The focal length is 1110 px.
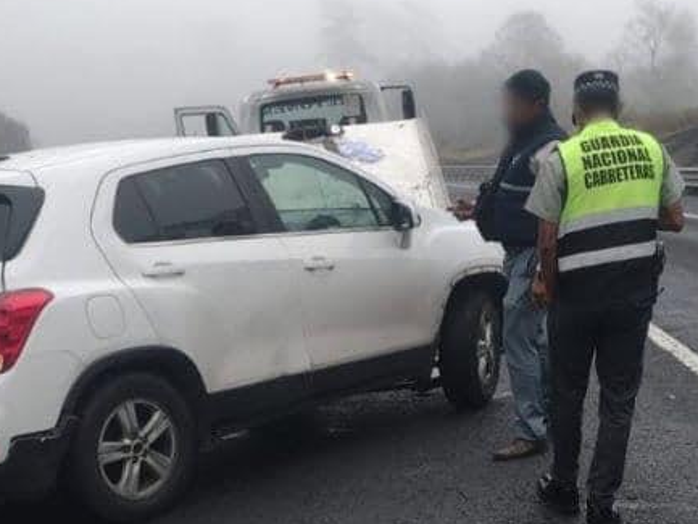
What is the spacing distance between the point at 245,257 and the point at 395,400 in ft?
7.08

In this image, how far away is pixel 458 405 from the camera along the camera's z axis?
673 centimetres

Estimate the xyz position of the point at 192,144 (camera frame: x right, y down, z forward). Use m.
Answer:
(-0.79, -0.59, 5.60)

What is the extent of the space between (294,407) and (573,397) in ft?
4.99

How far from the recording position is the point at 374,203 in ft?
20.7

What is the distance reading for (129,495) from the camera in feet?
16.4

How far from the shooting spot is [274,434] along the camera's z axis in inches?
259

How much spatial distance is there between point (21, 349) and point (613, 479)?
2464 millimetres

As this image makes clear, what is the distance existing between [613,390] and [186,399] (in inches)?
76.5

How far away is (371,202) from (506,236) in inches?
38.6

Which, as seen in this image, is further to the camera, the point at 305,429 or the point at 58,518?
the point at 305,429

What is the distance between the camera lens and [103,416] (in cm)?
481

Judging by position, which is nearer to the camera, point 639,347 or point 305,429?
point 639,347

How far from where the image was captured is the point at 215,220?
214 inches

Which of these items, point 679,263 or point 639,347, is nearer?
point 639,347

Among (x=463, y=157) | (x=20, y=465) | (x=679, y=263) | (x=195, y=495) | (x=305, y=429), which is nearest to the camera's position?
(x=20, y=465)

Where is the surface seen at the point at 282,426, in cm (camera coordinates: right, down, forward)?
(-40, 99, 674)

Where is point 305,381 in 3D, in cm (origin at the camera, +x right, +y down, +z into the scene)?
(-22, 60, 566)

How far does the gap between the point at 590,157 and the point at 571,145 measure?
0.09m

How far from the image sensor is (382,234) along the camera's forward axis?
6.23 meters

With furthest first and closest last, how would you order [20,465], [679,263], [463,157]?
[463,157] > [679,263] > [20,465]

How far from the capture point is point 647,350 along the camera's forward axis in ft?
26.4

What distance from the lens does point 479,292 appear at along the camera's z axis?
675 centimetres
